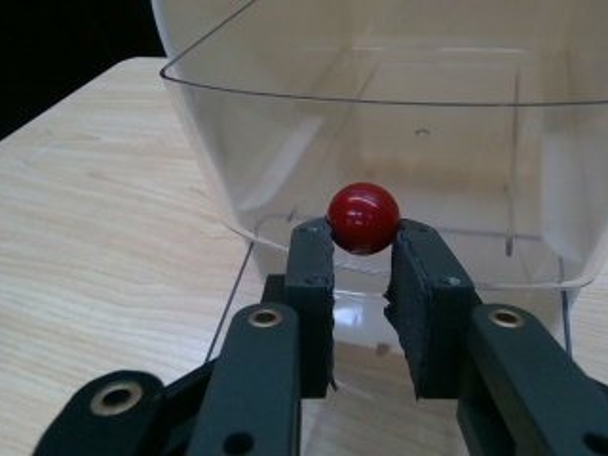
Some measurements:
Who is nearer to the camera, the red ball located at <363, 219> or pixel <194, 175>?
The red ball located at <363, 219> is nearer the lens.
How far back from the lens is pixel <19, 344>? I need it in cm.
Depth: 27.0 cm.
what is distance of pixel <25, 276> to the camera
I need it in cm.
It's about 31.3 cm away.
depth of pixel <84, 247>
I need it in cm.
That's 32.5 cm.
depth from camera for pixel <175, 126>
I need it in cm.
About 43.8 cm.
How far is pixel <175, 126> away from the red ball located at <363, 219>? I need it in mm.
Estimated: 381 mm.
